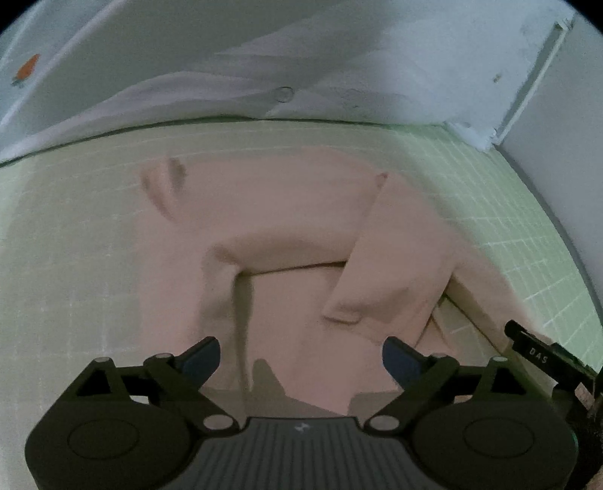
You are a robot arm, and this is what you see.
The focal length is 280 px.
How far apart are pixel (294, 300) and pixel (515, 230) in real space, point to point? Close to 0.387 m.
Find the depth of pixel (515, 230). Roughly 0.354 m.
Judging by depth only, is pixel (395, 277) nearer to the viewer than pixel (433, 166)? Yes.
